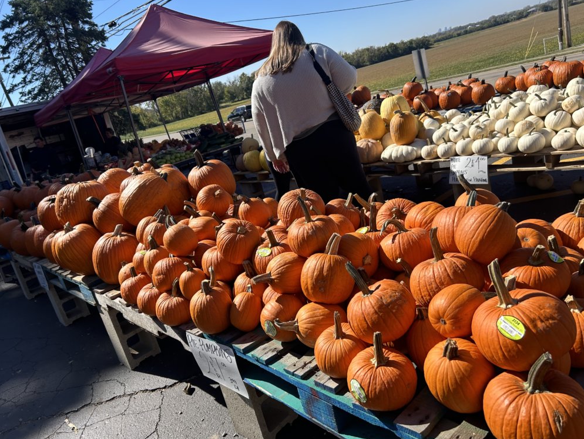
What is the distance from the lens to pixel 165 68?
24.1 ft

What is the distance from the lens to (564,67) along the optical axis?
5.96m

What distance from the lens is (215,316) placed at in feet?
7.62

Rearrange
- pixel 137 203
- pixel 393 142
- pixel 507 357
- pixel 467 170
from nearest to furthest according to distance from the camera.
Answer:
pixel 507 357, pixel 137 203, pixel 467 170, pixel 393 142

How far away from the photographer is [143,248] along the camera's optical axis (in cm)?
312

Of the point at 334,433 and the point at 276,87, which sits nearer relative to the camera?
the point at 334,433

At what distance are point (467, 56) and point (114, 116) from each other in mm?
27519

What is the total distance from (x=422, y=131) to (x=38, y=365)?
485 cm

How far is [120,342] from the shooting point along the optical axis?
3.66 m

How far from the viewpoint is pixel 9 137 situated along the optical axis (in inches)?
538

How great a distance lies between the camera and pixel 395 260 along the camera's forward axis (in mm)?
2027

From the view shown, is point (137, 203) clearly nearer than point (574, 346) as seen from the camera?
No

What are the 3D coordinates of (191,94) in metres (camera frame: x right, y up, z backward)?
(-12.53, 15.52, -54.57)

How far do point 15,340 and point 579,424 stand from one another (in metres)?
5.30

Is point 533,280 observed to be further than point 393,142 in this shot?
No

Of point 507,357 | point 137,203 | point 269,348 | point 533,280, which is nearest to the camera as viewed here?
point 507,357

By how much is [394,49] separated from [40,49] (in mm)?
49488

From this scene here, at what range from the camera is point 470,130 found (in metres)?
4.68

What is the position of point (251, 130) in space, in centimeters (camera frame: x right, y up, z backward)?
(-209, 462, -2282)

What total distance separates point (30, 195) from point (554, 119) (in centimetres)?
622

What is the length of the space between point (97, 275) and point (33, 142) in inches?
504

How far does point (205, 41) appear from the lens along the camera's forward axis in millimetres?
8249

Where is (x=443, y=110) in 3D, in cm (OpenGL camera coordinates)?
(240, 173, -696)
